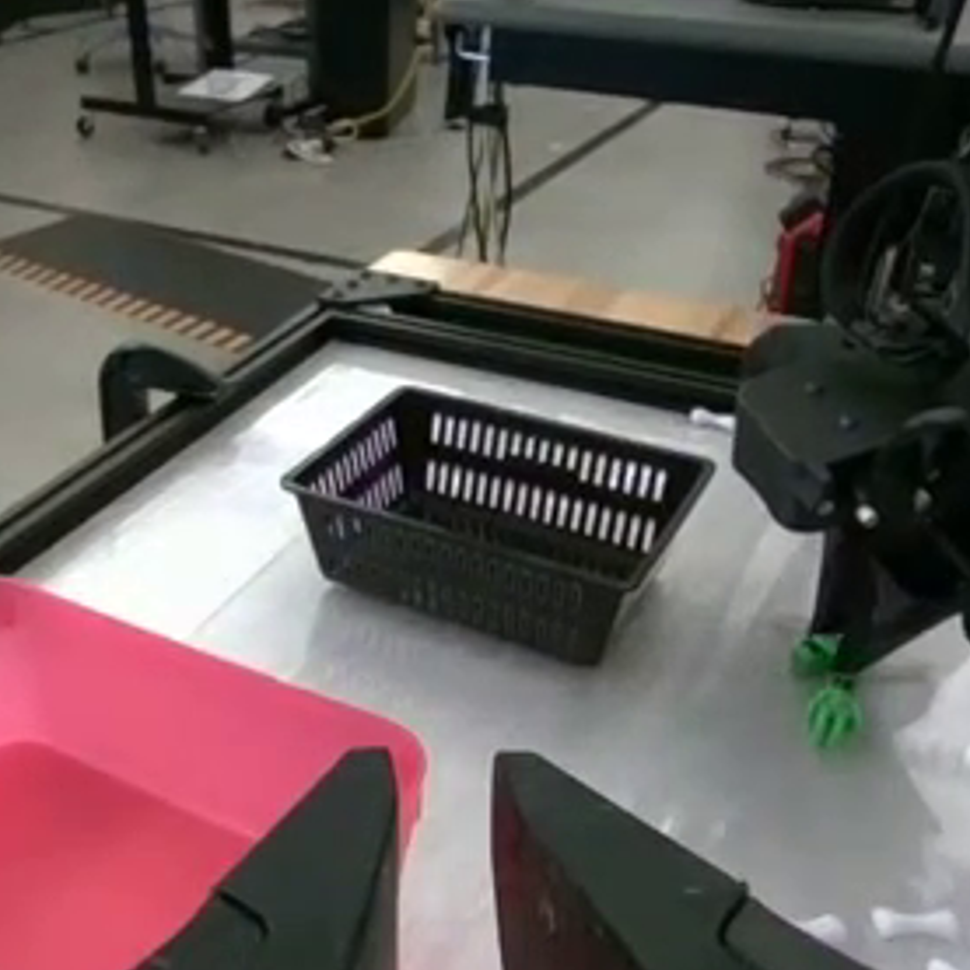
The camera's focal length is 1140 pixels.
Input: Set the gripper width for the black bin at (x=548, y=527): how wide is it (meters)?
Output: about 0.156 meters
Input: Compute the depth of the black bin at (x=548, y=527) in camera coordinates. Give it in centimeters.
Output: about 52.9 centimeters
